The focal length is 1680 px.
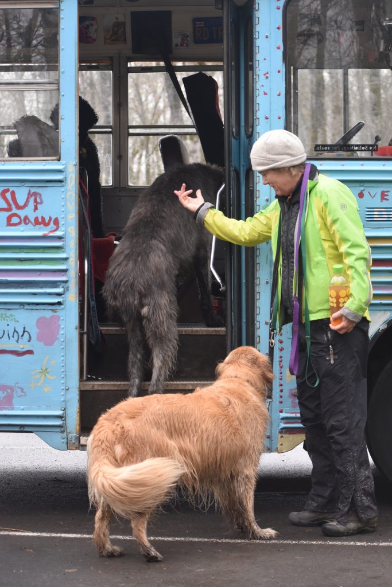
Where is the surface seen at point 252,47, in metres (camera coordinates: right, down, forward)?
(0.34, -1.47, 9.99)

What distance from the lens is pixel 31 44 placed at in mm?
9734

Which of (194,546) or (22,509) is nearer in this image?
(194,546)

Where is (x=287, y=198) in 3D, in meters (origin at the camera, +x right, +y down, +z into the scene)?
(0.50, -0.52, 9.17)

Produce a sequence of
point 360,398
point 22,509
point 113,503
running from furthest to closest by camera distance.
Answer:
point 22,509, point 360,398, point 113,503

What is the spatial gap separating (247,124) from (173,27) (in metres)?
3.64

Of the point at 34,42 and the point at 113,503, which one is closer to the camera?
the point at 113,503

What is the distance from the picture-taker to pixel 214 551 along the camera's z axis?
8.63 m

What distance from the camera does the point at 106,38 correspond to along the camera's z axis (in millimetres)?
14141

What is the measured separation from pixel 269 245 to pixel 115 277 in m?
1.03

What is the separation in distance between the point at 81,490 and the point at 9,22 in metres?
3.70

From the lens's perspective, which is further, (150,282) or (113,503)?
(150,282)

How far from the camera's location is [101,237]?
521 inches

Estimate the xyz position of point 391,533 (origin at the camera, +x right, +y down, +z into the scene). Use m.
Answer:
(1.07, 1.32, 9.23)

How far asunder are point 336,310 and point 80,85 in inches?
241

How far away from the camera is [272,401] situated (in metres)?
9.73

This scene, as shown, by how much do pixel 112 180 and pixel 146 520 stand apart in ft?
22.5

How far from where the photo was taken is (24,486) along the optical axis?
12.2m

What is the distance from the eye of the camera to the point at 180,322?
12562 mm

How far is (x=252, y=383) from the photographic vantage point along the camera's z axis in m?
8.81

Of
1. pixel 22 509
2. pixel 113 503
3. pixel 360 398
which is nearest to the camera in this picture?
pixel 113 503

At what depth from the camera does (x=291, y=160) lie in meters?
8.84

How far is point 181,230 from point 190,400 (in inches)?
107
